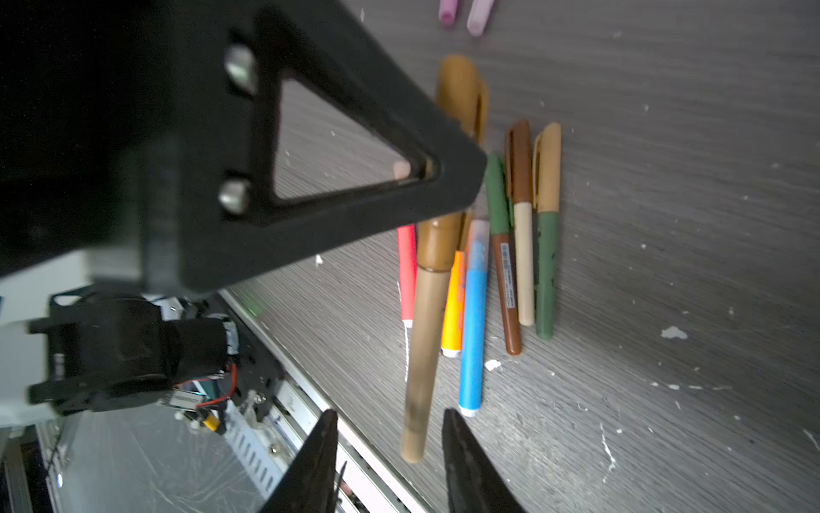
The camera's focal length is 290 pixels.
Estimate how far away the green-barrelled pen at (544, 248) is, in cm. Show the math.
Real span ~ 13.6 cm
Opposite edges: (542, 339), (547, 125)
Apparent span = sqrt((547 - 542)**2 + (339 - 125)**2) = 214 px
Depth = focal length * real span / apparent span = 290 * 13.6 / 214 = 18.4 cm
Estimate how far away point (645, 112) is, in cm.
18.2
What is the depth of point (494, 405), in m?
0.21
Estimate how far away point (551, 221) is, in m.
0.19
